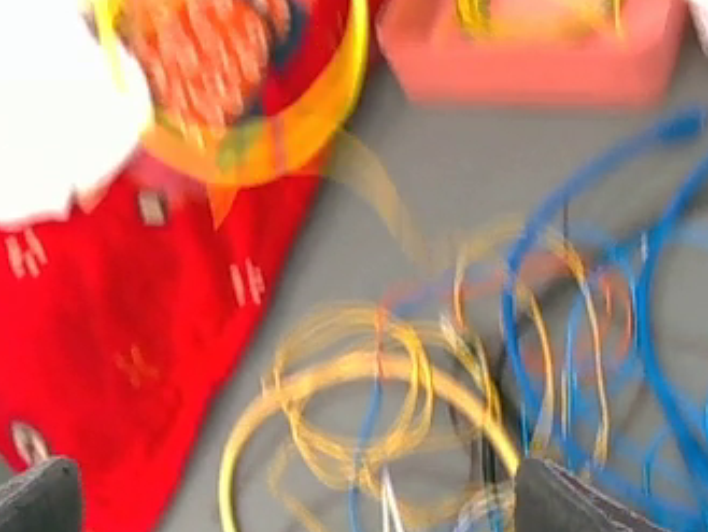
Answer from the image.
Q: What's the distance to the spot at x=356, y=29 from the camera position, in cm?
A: 60.3 cm
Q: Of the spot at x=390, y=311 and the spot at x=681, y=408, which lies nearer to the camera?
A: the spot at x=681, y=408
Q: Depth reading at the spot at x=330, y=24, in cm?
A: 58.7 cm
